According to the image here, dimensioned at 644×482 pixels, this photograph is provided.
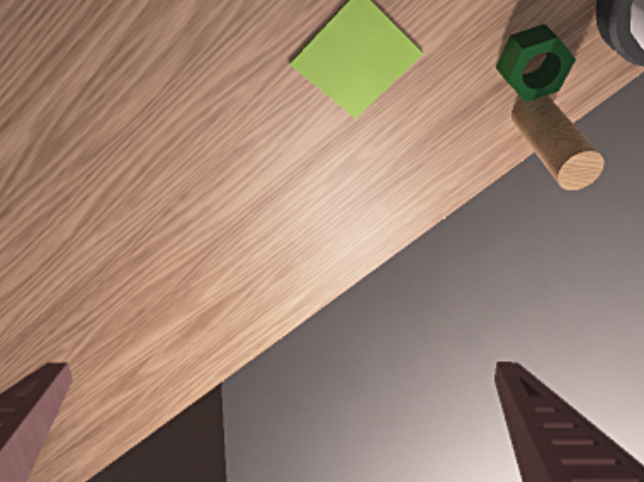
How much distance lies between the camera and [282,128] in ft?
1.323

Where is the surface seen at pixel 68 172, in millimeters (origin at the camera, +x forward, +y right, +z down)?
(399, -162, -44)

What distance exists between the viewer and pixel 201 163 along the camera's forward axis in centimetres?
41.1

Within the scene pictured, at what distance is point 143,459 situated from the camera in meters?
2.205

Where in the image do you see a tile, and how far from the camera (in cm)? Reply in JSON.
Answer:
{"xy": [355, 55], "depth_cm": 37.5}

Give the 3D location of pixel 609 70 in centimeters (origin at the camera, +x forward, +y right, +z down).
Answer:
(41.5, 19.4, -11.5)

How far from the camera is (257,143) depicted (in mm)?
408

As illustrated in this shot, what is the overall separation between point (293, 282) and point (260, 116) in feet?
0.511

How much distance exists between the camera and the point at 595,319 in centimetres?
70.0

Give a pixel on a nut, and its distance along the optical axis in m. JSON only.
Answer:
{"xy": [544, 72], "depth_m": 0.398}

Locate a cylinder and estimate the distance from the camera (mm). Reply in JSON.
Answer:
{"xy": [558, 143], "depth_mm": 376}

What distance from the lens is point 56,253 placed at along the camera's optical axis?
441 millimetres

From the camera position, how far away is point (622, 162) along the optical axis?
0.778 m

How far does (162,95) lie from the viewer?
0.375m
